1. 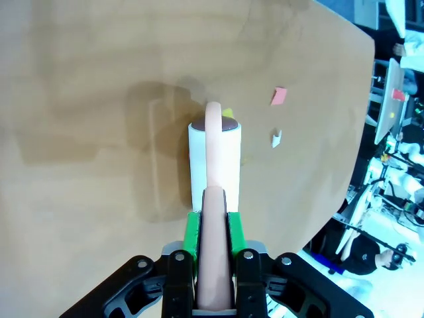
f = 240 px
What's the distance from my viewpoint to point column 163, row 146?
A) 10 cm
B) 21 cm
B
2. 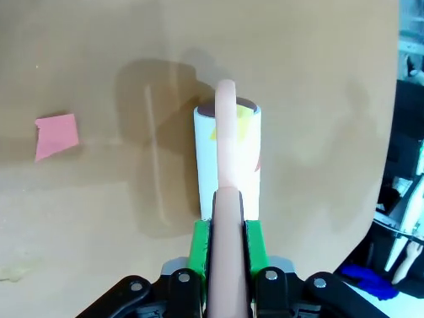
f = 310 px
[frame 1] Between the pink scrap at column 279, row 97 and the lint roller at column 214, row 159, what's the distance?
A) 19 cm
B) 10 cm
A
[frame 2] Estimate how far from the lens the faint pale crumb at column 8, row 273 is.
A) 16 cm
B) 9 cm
A
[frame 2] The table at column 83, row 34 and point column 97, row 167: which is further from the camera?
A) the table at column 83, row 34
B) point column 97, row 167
B
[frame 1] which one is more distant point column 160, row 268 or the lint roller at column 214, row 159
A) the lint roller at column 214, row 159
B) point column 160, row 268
A
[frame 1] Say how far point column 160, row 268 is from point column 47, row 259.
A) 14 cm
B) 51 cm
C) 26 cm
A
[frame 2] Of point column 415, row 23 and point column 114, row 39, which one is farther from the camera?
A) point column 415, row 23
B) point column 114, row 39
A
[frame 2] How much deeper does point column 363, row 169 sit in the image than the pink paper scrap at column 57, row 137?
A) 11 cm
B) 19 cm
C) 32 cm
C
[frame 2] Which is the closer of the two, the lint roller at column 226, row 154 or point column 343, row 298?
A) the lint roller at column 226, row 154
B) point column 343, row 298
B
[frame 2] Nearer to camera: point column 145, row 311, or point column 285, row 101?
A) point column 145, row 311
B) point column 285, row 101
A
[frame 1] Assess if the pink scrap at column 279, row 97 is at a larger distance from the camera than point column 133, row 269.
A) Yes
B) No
A
